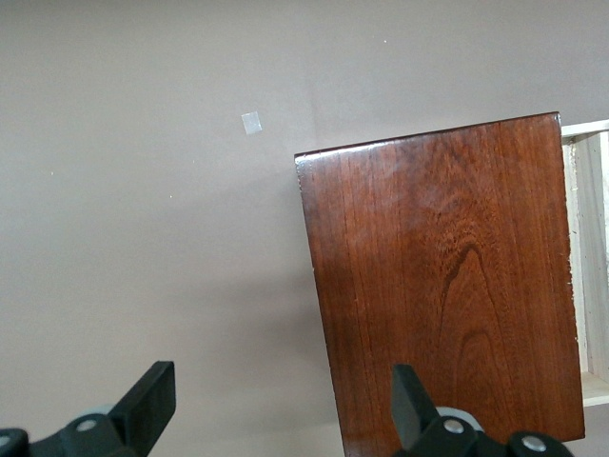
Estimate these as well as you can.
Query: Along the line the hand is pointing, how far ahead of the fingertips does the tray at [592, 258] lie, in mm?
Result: That'd be 271 mm.
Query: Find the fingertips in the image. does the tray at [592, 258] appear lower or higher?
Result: The tray at [592, 258] is higher in the image.
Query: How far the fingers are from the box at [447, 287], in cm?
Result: Around 25.0 cm, I'd say.
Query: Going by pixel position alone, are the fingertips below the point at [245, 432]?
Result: No.
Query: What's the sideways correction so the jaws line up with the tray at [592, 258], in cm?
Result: Roughly 34.8 cm right.
